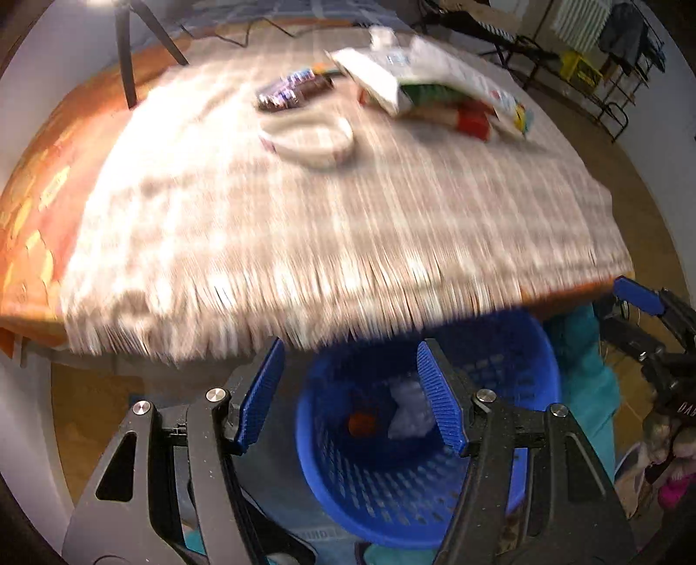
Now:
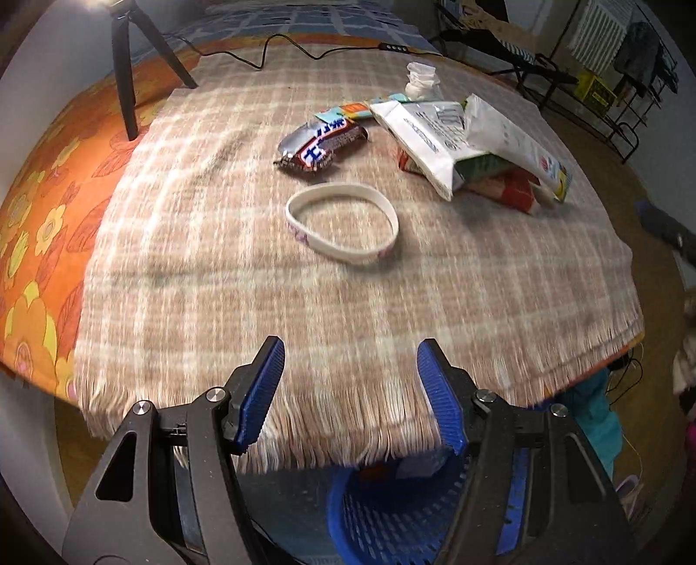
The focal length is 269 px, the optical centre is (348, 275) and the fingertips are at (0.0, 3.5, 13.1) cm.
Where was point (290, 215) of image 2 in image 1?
[261, 133]
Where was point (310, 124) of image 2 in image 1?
[283, 78]
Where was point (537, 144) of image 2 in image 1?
[486, 79]
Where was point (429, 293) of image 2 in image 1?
[385, 189]
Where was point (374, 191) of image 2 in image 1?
[334, 115]
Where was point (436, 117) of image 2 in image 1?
[386, 58]
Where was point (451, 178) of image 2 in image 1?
[396, 95]
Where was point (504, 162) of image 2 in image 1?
[453, 92]
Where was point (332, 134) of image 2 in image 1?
[301, 83]
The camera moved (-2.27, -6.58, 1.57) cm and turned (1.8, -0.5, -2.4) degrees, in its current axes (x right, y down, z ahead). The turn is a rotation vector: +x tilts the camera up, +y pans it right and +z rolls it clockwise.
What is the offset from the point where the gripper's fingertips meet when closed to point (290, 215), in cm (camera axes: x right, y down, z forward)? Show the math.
In image 1: (261, 133)
Lens distortion: too large to triangulate
Depth by eye ~ 16.2 cm
Right of the camera ~ -3.7 cm
Down from the camera ~ -3.7 cm
From the fingertips = (right, down, depth) - fingertips = (-3.7, -3.7, 16.2) - (0.0, 3.5, 13.1) = (-3.7, -7.2, 3.1) cm
Between the fingers? no
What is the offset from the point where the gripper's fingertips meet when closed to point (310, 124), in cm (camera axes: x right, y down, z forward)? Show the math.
In image 1: (283, 78)
Lens distortion: too large to triangulate
Depth by eye ~ 20.6 cm
Right of the camera ~ -3.4 cm
Down from the camera ~ -13.1 cm
From the fingertips = (right, down, depth) - fingertips = (-3.4, -13.1, 20.6) - (0.0, 3.5, 13.1) = (-3.4, -16.6, 7.5) cm
Between the fingers? no
